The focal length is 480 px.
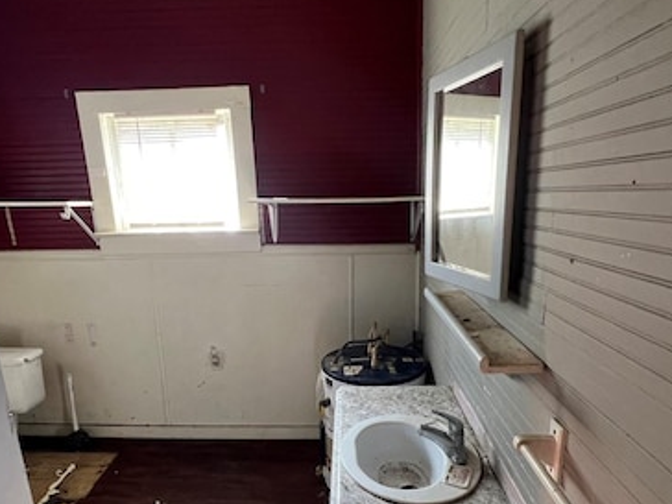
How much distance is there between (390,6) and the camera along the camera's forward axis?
2.76m

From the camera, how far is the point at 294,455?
9.53 feet

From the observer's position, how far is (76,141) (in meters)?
2.88

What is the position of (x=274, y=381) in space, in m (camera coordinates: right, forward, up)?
(-0.40, 3.04, -0.86)

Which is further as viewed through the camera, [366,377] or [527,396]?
[366,377]

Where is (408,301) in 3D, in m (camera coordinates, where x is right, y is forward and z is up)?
(0.45, 2.97, -0.33)

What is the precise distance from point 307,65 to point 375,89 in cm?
39

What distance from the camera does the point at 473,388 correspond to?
1.64 metres

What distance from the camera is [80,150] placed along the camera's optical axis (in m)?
2.88

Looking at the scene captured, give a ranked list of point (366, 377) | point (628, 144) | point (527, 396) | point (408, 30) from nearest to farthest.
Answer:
1. point (628, 144)
2. point (527, 396)
3. point (366, 377)
4. point (408, 30)

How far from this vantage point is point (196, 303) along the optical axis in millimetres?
2998

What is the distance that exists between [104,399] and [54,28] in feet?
7.21

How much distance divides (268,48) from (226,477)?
242 cm

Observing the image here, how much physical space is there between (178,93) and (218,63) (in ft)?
0.90

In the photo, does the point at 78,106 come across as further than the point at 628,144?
Yes

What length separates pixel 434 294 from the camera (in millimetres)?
1819

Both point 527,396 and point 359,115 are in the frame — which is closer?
point 527,396

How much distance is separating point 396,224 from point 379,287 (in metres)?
0.39

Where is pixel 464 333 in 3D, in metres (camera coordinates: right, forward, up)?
(0.34, 1.29, -0.23)

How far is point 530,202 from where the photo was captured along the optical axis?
116cm

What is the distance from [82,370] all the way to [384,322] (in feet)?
6.63

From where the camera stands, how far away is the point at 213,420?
121 inches

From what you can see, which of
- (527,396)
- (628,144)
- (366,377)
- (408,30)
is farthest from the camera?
(408,30)
